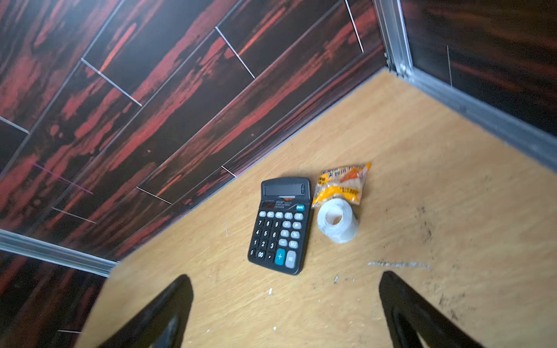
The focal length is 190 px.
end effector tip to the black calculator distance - 0.24 m
